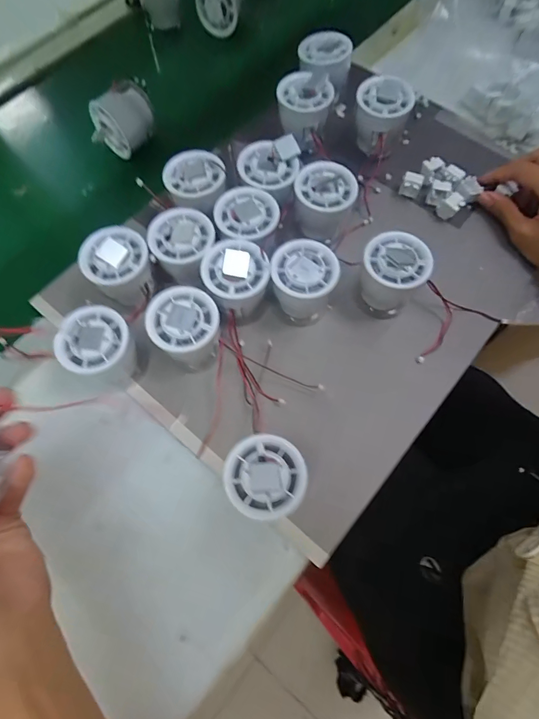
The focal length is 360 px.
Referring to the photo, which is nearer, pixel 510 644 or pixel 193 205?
pixel 510 644

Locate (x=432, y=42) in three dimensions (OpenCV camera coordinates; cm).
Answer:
(19.9, -38.4, 47.3)

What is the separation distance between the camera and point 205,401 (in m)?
0.340

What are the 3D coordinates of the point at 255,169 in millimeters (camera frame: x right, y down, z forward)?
(-13, -177, 354)

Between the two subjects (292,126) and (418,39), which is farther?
(418,39)

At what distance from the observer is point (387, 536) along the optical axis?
0.452m

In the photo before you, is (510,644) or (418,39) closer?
(510,644)

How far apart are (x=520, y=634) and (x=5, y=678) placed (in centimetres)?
26.9

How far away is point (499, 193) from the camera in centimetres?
38.4

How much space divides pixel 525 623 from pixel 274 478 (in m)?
0.173

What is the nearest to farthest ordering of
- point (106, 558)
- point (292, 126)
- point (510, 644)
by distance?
point (510, 644), point (106, 558), point (292, 126)

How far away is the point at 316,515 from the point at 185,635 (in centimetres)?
13.3

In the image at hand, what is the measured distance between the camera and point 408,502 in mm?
461

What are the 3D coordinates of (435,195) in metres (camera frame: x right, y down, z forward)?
(0.174, -0.170, 0.395)

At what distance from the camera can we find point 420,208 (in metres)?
0.405

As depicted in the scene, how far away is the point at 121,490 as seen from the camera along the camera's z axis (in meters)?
0.296

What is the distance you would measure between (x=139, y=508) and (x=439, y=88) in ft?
1.955

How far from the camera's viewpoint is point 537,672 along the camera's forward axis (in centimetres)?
18.1

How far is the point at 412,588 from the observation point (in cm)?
42.3

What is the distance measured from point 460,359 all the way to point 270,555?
0.246m

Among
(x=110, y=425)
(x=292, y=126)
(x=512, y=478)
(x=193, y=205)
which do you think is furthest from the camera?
(x=512, y=478)

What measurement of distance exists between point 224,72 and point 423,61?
1.035 ft

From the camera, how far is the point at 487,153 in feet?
1.457
